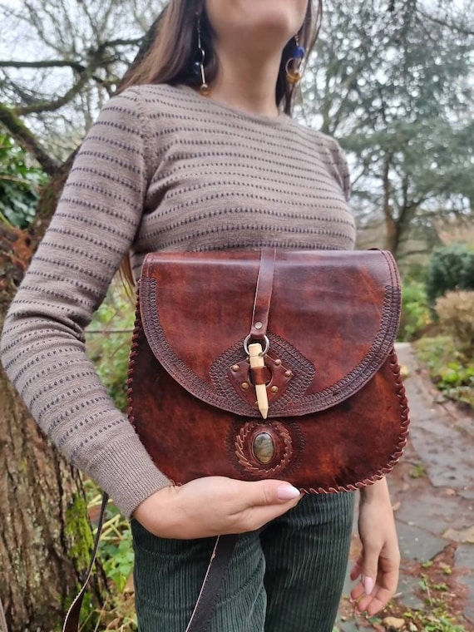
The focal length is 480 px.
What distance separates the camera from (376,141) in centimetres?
538

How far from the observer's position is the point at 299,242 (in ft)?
2.94

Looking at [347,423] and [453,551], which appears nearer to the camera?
[347,423]

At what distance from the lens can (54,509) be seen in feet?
4.41

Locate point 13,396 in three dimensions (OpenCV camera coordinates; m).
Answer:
(-0.59, 0.21, 1.28)

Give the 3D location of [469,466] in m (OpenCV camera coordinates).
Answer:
(1.46, 0.95, 3.03)

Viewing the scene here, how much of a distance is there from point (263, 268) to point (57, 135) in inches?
50.8

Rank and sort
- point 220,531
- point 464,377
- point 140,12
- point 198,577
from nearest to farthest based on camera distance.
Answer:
point 220,531 < point 198,577 < point 140,12 < point 464,377

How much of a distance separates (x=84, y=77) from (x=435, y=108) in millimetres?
4589

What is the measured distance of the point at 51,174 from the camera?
65.0 inches

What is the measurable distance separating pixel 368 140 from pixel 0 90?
465 cm

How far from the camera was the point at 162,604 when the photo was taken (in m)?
0.76

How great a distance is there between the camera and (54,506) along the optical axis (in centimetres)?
134

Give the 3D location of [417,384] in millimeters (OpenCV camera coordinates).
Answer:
(1727, 658, 4625)

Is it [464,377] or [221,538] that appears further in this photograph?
[464,377]

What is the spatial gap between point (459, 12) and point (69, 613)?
299 cm

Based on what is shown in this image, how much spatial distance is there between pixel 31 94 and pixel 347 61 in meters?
2.74

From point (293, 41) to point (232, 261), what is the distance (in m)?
0.75

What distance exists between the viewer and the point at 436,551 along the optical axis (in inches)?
87.7

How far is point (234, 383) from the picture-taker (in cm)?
68

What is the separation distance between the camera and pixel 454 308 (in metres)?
4.55

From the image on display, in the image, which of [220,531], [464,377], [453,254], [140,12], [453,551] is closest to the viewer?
[220,531]

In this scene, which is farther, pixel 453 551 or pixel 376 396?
pixel 453 551
